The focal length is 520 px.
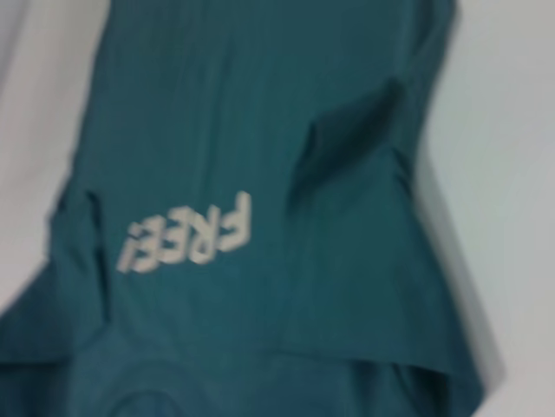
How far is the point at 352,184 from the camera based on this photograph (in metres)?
0.360

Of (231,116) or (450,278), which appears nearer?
(450,278)

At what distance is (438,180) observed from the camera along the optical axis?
1.061 ft

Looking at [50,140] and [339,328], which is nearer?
[339,328]

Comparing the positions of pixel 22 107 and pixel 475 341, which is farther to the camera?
pixel 22 107

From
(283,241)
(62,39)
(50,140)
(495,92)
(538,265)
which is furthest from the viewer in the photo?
(62,39)

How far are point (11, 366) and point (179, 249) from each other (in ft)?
0.851

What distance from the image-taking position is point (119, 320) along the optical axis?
19.39 inches

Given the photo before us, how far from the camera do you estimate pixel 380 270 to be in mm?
321

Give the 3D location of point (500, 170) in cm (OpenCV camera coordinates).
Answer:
(12.3, -2.3, 29.9)

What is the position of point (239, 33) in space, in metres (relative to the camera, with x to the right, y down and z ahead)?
(-0.043, -0.177, 0.528)

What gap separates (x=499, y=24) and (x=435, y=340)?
20.0 cm

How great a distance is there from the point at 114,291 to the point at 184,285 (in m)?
0.105

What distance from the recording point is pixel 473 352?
27.6cm

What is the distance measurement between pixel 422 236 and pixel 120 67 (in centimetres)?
51.7

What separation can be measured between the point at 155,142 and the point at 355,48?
254mm

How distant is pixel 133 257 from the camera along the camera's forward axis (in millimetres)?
516

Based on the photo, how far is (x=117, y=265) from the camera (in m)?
0.529

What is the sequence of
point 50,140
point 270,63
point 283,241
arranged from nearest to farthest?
point 283,241, point 270,63, point 50,140

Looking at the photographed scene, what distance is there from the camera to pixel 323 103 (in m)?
0.411

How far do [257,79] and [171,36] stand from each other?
0.647 feet

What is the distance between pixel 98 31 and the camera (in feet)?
2.625

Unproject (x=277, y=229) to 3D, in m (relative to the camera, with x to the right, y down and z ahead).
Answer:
(-0.004, 0.014, 0.397)
